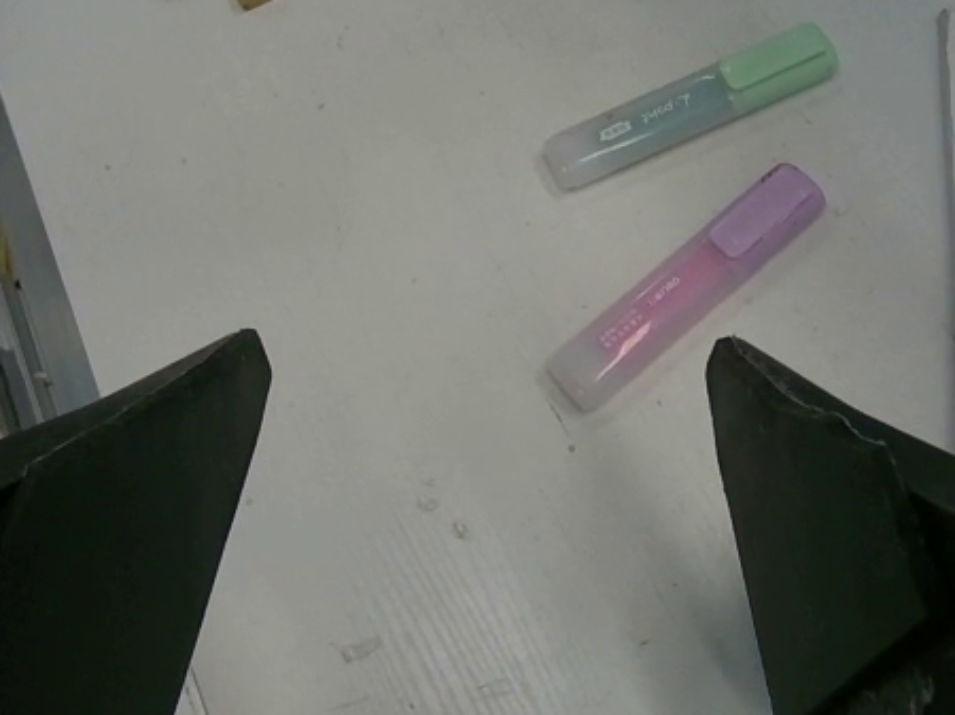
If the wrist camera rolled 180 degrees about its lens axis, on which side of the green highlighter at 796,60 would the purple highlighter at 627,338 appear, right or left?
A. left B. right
B
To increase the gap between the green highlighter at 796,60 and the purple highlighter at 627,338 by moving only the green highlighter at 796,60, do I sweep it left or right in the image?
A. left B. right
B
